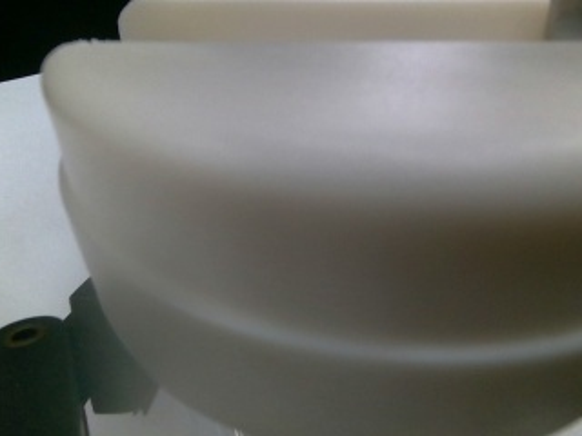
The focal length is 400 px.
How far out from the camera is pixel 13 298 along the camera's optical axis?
6.19 inches

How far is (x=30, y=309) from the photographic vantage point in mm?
154

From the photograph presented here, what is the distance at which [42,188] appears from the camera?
21.9 cm

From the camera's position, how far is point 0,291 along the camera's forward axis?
161 millimetres

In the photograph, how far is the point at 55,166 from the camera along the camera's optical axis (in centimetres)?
23.7

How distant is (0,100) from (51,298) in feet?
0.80

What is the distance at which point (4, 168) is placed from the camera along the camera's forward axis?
0.771 ft

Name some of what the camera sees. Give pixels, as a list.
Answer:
- cream bowl [368,226]

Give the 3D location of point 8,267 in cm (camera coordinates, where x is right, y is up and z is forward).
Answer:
(-12.2, -2.2, 17.1)

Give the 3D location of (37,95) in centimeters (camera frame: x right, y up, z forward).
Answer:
(-20.8, 10.1, 32.5)

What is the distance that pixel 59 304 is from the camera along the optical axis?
156mm

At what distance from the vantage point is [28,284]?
164 mm
